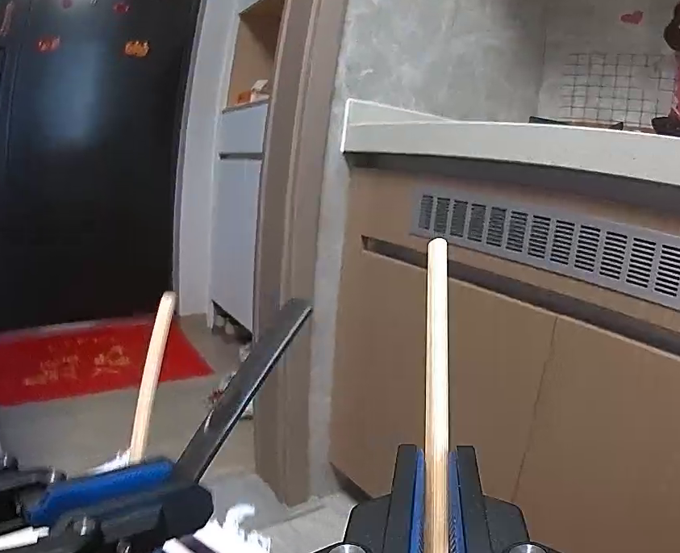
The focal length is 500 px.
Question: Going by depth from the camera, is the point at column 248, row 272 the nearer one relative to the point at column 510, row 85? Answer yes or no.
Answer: No

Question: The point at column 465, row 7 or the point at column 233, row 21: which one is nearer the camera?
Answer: point at column 465, row 7

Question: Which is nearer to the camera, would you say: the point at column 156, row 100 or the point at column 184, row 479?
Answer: point at column 184, row 479

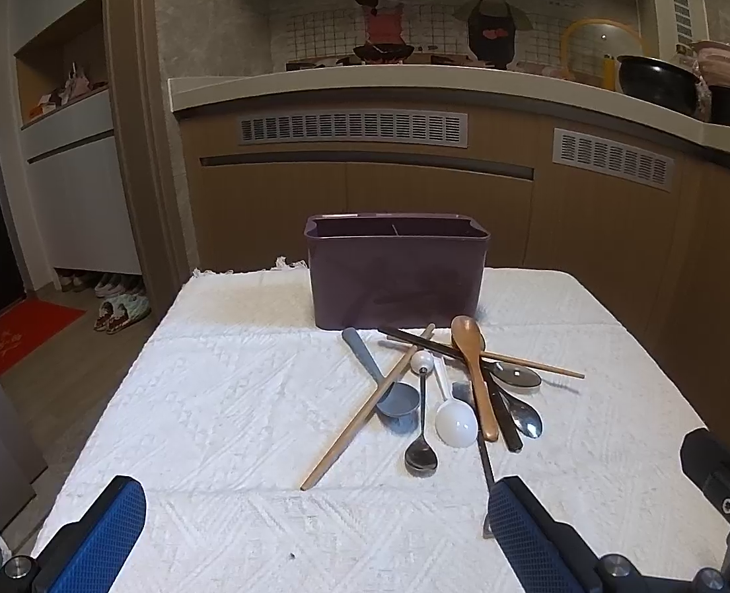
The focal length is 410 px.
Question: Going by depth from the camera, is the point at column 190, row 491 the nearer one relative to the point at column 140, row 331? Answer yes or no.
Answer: Yes

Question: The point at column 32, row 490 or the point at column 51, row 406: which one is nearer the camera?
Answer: point at column 32, row 490

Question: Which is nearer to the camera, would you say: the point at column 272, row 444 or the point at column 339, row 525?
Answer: point at column 339, row 525

